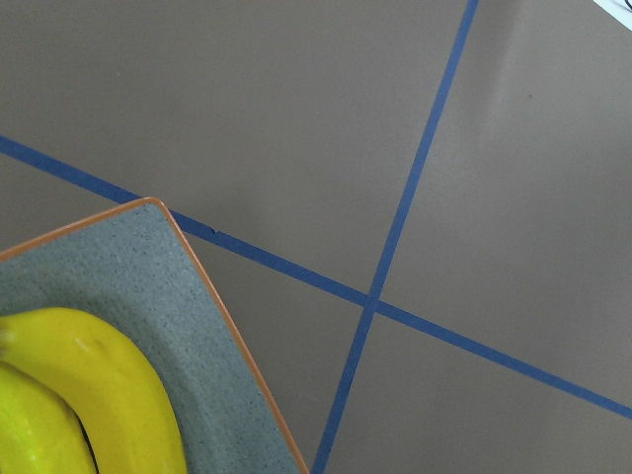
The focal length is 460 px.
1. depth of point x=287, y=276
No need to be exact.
approx. 13 in
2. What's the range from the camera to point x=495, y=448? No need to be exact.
approx. 15 in
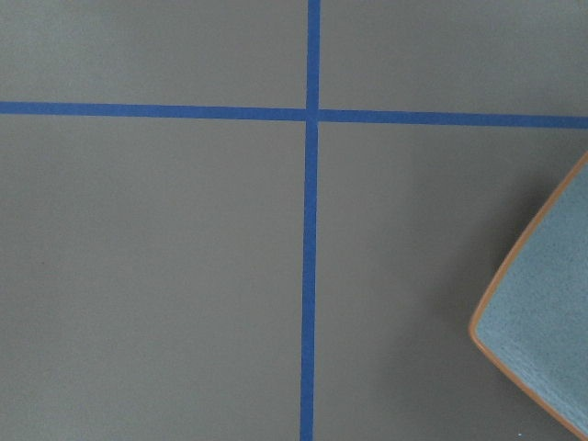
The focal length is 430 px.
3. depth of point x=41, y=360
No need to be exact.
approx. 13 in
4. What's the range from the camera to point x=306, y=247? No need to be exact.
approx. 13 in
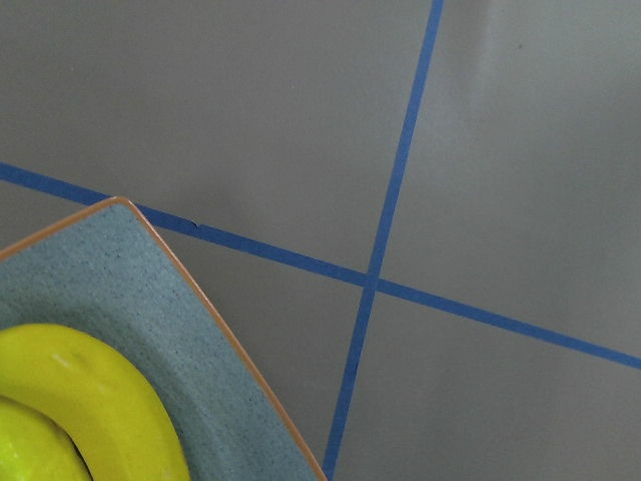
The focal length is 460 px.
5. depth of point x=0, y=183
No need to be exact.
approx. 11 in
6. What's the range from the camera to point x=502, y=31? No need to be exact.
approx. 16 in
